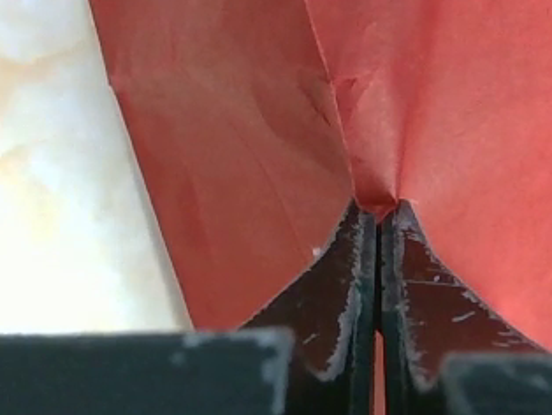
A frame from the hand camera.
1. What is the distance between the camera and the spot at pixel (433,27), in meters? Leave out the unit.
0.144
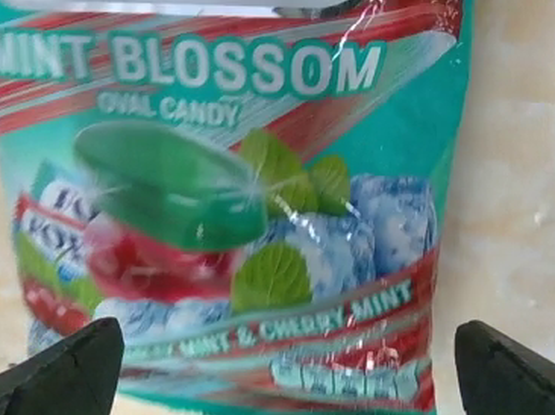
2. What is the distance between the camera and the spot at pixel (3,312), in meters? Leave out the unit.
0.219
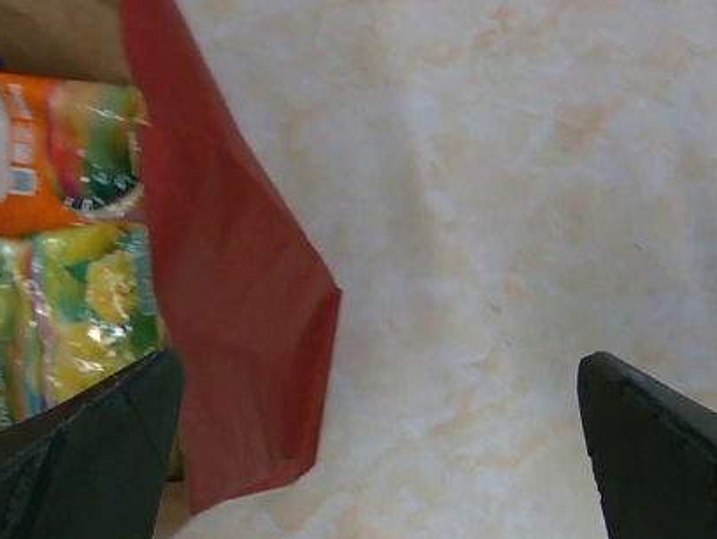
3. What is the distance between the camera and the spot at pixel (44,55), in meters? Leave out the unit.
0.311
